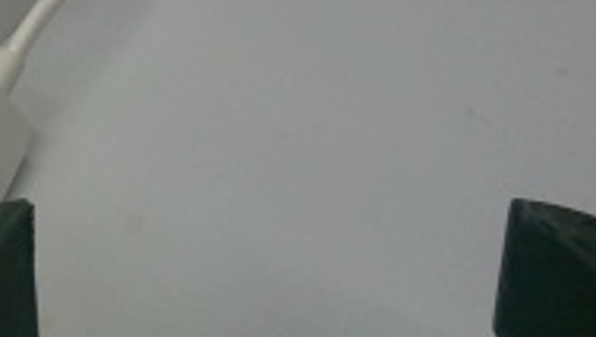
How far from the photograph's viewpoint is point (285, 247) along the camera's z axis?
22.0 centimetres

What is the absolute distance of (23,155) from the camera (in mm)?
213

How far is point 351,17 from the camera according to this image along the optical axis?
29.9cm

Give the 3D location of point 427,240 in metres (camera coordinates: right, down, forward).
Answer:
(0.041, 0.024, 0.232)

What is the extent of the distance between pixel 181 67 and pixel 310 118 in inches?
2.11

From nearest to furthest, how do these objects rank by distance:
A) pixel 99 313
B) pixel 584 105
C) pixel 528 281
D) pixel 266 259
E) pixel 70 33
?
pixel 528 281 < pixel 99 313 < pixel 266 259 < pixel 70 33 < pixel 584 105

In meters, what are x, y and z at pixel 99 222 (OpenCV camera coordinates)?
(-0.064, 0.017, 0.212)

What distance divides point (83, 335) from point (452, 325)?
11.0 cm

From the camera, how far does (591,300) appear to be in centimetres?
8.3

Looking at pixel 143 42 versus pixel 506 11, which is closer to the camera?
pixel 143 42

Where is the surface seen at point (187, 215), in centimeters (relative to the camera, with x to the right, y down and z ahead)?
(-3.6, 1.5, 22.0)

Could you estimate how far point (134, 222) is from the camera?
215mm

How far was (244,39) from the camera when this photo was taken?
279 millimetres

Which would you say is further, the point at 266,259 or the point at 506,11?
the point at 506,11

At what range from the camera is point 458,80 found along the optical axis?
0.28m

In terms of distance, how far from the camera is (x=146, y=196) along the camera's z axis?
0.22m

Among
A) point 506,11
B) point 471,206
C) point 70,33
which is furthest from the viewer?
point 506,11

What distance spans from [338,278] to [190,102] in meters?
0.09

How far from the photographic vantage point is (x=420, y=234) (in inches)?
9.15

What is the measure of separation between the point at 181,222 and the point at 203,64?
0.07 metres

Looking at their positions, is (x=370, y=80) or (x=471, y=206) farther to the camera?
(x=370, y=80)

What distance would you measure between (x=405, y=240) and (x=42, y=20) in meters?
0.14

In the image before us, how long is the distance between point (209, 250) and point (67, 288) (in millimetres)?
45
